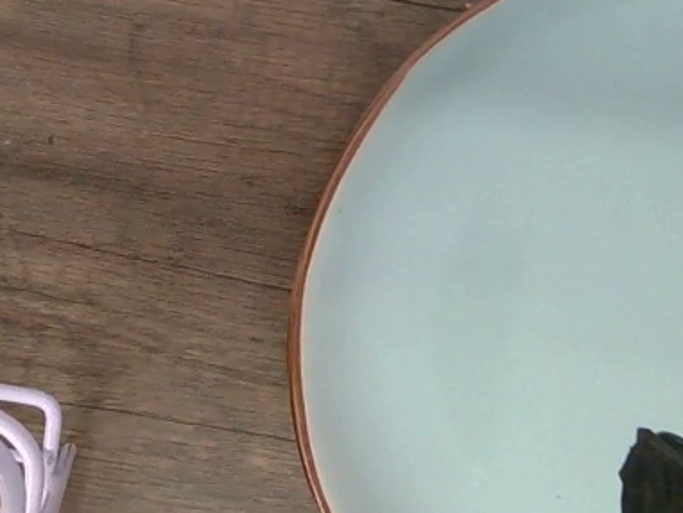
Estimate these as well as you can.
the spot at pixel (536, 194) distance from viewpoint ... 18.7 cm
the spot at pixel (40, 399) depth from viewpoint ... 16.8 cm
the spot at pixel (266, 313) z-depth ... 18.7 cm
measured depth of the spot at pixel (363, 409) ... 17.5 cm
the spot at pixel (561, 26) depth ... 17.4 cm
